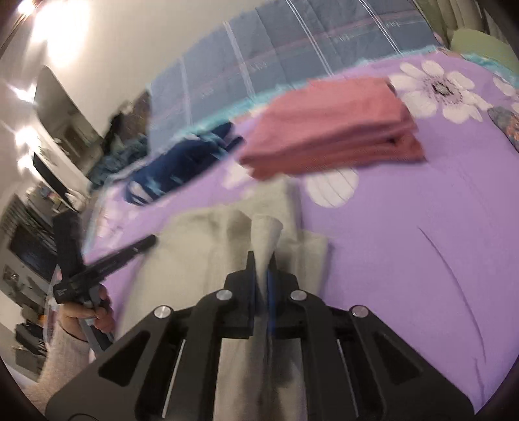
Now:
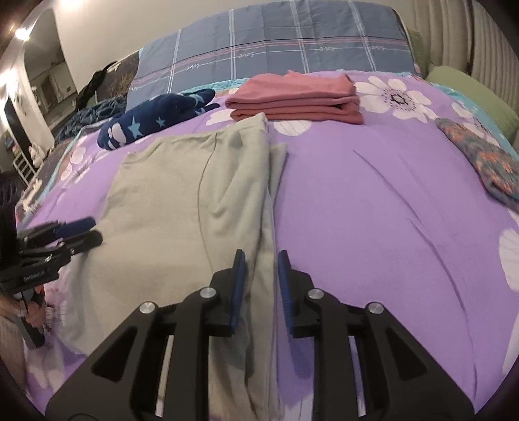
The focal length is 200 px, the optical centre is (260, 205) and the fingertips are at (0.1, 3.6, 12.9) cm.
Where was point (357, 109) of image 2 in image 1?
[414, 138]
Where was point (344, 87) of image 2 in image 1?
[391, 105]
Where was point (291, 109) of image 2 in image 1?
[327, 155]
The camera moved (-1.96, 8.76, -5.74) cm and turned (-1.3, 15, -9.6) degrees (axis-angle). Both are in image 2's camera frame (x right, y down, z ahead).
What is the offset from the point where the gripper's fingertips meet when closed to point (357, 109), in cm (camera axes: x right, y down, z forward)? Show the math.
Match in image 1: (414, 138)
Lens distortion: too large to triangulate
Estimated depth ≈ 22.7 cm
Right of the camera ≈ 13.4 cm
Down from the camera ≈ -13.2 cm
From the fingertips = (right, down, depth) - fingertips = (13.4, -13.2, 22.7) - (0.1, 3.6, 12.9) = (13.3, -16.8, 9.8) cm
Between the fingers? no
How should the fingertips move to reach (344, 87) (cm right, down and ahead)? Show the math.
Match in image 1: (391, 105)
Lens distortion: too large to triangulate
Estimated depth ≈ 22.0 cm
Right of the camera ≈ 11.6 cm
Down from the camera ≈ -16.3 cm
From the fingertips = (right, down, depth) - fingertips = (11.6, -16.3, 22.0) - (0.1, 3.6, 12.9) = (11.5, -19.9, 9.1) cm
Between the fingers? no
